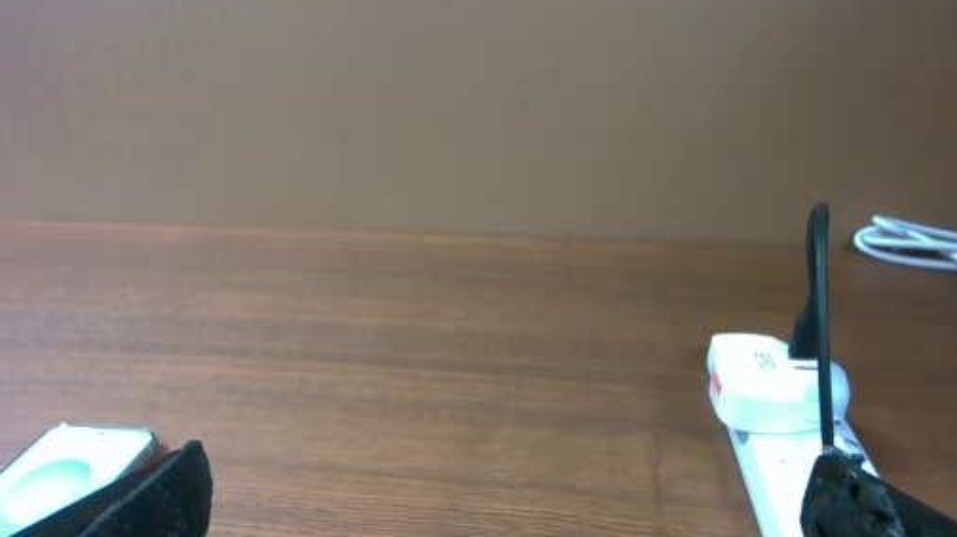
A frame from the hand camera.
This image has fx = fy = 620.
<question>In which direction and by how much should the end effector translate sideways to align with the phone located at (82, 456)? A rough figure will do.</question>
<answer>Left: 24 centimetres</answer>
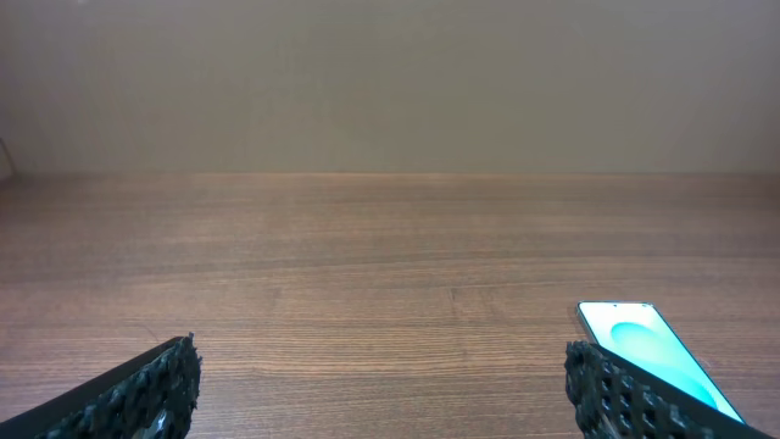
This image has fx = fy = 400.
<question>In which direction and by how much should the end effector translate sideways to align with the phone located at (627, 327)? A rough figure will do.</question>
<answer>Right: 20 centimetres</answer>
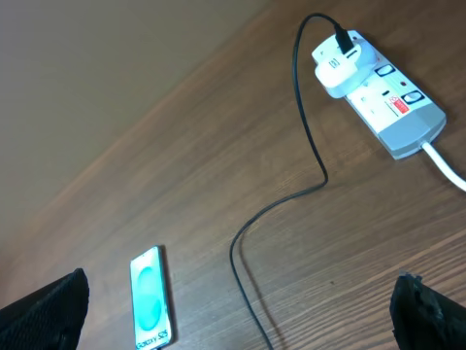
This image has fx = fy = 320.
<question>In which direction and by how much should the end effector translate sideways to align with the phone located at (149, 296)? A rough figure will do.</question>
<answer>Left: 14 centimetres</answer>
